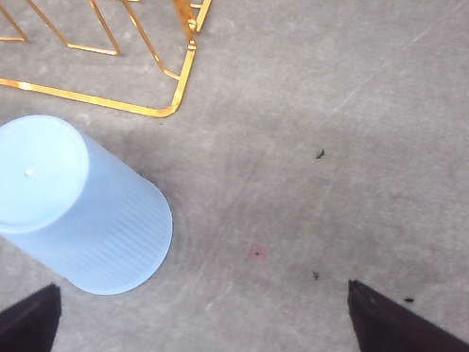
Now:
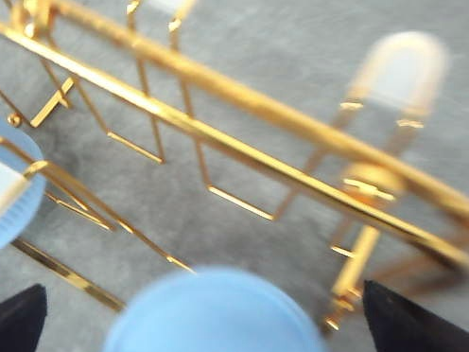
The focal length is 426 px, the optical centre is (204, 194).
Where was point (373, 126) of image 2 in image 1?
out of view
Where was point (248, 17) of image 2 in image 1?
out of view
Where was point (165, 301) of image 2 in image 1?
moved
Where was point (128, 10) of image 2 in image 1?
out of view
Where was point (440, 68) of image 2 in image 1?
out of view
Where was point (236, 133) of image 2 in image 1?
out of view
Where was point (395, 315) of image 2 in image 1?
on the gripper
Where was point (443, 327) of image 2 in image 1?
on the gripper
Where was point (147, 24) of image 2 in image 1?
out of view
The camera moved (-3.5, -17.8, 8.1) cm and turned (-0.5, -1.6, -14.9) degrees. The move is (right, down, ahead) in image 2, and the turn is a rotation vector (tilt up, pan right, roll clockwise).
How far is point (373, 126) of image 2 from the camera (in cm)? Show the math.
Same point in image 1: out of view, so can't triangulate
Depth ≈ 28.1 cm
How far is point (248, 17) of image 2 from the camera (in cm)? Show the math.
Same point in image 1: out of view, so can't triangulate
Depth ≈ 31.9 cm
